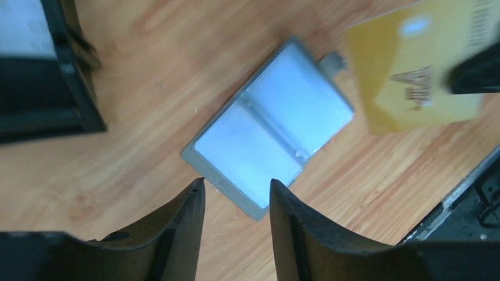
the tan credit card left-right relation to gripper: right
